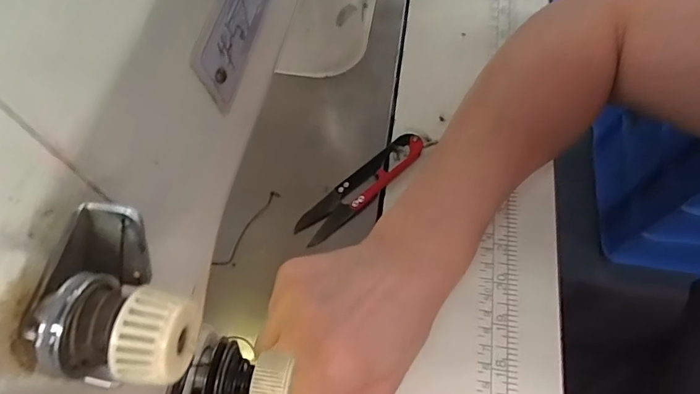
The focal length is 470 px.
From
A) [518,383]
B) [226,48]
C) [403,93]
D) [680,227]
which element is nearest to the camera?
[226,48]

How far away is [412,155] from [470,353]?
0.134 meters

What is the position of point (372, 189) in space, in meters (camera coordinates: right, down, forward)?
(0.015, -0.005, 0.317)

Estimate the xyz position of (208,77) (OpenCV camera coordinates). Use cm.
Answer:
(-3.7, -3.1, 12.2)

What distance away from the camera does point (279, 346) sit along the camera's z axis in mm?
221

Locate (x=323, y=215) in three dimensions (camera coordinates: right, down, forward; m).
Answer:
(-0.017, 0.012, 0.313)

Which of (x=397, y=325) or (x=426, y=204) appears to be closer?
(x=397, y=325)

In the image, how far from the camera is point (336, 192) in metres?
0.318

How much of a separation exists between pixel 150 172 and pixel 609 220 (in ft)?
3.483

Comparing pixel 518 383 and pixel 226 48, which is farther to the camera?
pixel 518 383

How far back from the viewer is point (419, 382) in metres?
0.272

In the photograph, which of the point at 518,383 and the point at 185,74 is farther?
the point at 518,383

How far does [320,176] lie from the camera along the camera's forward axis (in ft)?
1.559

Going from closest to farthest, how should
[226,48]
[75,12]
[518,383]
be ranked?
[75,12] < [226,48] < [518,383]

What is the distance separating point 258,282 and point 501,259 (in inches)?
6.14

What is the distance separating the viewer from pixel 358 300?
9.27 inches

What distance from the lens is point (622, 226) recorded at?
0.970 metres

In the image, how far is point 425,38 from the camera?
0.402 metres

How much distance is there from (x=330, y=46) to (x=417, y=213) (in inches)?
5.85

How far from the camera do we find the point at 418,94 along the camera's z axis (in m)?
0.478

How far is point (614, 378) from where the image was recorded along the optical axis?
0.387 metres

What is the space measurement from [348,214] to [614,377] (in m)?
0.267

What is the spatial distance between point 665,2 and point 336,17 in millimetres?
207
